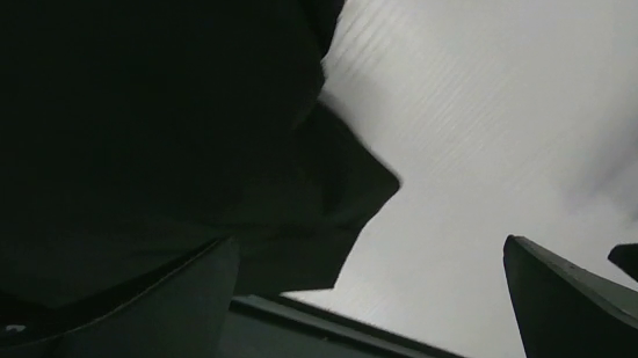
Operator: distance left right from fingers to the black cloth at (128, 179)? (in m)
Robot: 0.081 m left.
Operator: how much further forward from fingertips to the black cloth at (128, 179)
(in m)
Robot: 0.019 m.
